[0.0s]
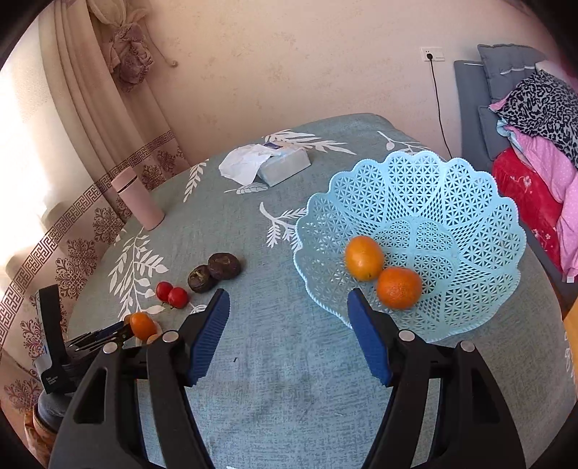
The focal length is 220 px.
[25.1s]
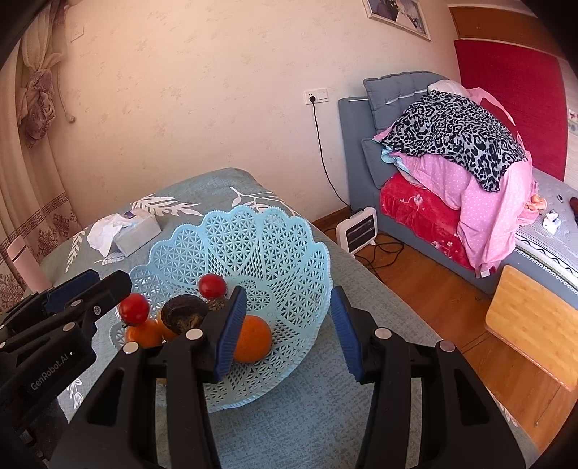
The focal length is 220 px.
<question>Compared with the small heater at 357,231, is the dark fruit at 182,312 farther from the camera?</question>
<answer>no</answer>
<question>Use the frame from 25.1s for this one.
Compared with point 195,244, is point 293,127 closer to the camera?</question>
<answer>no</answer>
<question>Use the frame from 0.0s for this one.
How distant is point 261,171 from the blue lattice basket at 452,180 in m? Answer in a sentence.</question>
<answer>Between the blue lattice basket at 452,180 and point 261,171, the distance is 0.295m.</answer>
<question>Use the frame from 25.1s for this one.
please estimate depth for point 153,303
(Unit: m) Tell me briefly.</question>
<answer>Point 153,303 appears at a camera distance of 0.205m.</answer>
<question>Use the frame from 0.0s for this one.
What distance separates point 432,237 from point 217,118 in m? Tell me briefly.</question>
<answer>The estimated distance from point 217,118 to point 432,237 is 1.122m.</answer>
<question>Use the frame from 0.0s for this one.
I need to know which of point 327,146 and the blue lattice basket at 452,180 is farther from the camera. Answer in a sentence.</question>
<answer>Of the pair point 327,146 and the blue lattice basket at 452,180, the one farther out is point 327,146.</answer>
